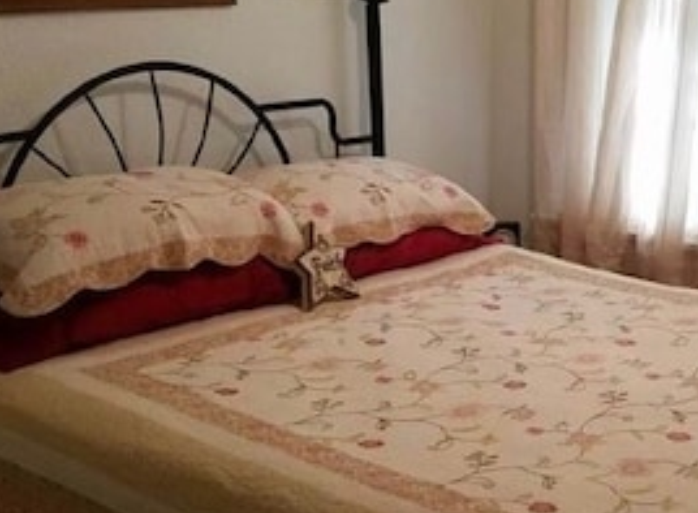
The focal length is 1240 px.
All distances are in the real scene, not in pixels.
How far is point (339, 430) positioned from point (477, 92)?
7.41 ft

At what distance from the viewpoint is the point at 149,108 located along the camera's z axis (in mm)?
3400

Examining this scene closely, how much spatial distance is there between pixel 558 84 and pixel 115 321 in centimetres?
181

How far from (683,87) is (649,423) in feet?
5.50

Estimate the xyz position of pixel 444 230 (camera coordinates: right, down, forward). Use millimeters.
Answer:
(261, -71, 3394)

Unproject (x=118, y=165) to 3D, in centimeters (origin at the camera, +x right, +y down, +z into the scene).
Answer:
(-59, -23, 335)

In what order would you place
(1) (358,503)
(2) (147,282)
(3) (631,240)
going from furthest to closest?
1. (3) (631,240)
2. (2) (147,282)
3. (1) (358,503)

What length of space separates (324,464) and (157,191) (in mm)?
1063

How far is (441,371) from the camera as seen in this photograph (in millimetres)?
2502

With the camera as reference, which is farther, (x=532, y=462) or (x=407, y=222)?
(x=407, y=222)

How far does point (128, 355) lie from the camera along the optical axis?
104 inches

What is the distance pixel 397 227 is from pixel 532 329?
0.62 metres

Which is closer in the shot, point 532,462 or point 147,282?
point 532,462

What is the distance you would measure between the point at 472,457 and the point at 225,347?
0.81 m

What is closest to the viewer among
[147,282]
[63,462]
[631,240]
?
[63,462]

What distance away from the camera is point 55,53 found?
3206 mm

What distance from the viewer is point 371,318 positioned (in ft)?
9.47

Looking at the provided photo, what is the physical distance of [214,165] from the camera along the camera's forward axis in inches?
140

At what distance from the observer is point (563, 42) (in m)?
3.90

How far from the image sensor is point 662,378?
2.39 meters

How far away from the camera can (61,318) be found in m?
2.65

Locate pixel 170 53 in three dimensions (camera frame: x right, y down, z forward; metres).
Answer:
(-0.46, -0.53, 3.42)

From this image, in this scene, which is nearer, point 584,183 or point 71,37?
point 71,37
